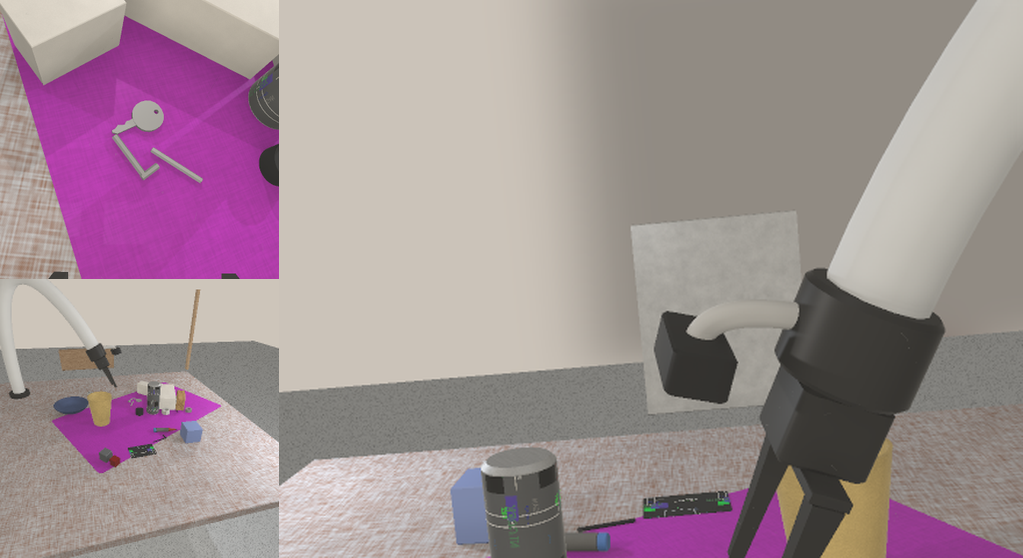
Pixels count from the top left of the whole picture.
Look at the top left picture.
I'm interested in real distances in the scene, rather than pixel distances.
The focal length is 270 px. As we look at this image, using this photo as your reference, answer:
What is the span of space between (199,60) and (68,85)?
0.124 metres

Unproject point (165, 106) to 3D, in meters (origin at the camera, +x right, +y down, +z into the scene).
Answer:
(0.022, -0.029, 0.240)

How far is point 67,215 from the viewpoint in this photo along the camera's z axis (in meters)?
0.200

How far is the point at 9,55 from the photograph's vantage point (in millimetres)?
228

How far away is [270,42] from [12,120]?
21.3cm

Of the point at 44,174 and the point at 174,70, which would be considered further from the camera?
the point at 174,70

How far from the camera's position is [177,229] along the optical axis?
0.211 meters

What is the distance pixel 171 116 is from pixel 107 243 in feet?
0.377

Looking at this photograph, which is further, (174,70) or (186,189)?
(174,70)

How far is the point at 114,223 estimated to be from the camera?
8.05 inches

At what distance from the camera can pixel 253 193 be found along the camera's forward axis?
0.759ft

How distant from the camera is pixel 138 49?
25.2 cm

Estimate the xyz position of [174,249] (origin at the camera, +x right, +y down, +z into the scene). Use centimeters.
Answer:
(2.6, 8.3, 20.7)

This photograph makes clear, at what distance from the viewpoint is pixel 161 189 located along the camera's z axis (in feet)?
0.716

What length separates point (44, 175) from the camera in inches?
8.10

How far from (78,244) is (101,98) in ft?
0.379
